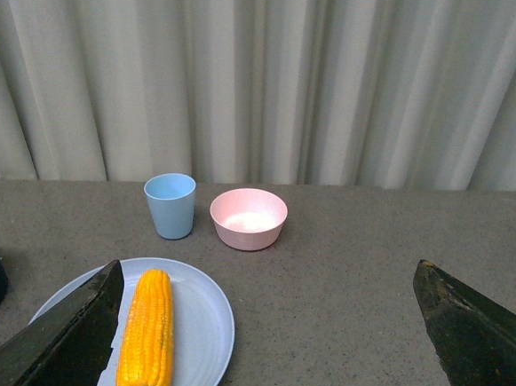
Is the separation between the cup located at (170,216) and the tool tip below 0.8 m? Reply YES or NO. YES
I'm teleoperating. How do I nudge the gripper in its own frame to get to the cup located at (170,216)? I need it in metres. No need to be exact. left by 0.10, down by 0.23, forward by 0.36
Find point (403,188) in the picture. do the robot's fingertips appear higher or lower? lower
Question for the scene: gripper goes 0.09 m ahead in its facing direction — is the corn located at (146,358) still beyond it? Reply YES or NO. YES
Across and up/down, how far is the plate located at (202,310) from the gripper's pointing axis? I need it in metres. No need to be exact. left by 0.04, down by 0.27
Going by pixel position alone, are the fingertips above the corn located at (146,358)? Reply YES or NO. YES
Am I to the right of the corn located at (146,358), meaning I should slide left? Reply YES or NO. YES
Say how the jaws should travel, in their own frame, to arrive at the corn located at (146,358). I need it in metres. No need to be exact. left by 0.09, down by 0.23, forward by 0.13
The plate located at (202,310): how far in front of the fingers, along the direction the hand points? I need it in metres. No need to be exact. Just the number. 0.22
